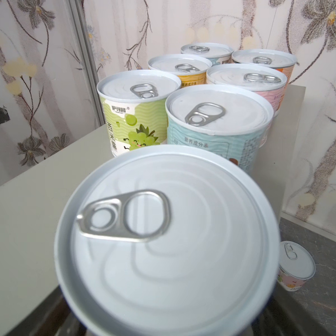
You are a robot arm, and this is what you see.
Input: What's the distance to the pink can located at column 295, row 266 from the camera position (inches)?
Output: 15 in
Input: Find the left/right offset of the pink can located at column 295, row 266 relative to the tips of the gripper. In inches, please.
Output: right by 10 in
